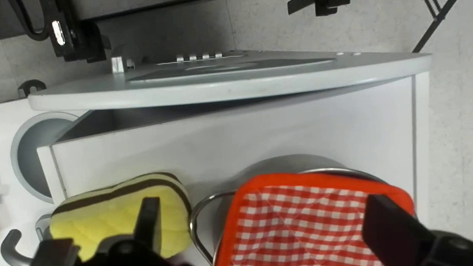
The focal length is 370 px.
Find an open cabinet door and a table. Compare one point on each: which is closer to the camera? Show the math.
Open cabinet door: at (238, 88), depth ≈ 18.8 cm
Table: at (228, 145), depth ≈ 24.9 cm
Depths: 18.8 < 24.9
Closer: open cabinet door
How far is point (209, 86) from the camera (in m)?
0.187
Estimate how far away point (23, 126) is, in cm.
63.7
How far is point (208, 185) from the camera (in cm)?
25.6
